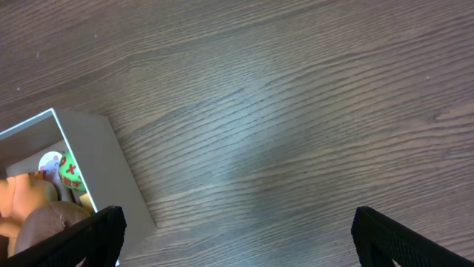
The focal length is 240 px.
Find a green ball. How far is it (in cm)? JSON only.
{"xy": [68, 171], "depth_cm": 29.7}
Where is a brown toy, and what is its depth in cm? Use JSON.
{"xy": [27, 192], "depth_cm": 30.3}
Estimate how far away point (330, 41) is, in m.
0.35
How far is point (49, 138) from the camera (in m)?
0.34
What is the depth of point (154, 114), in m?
0.36
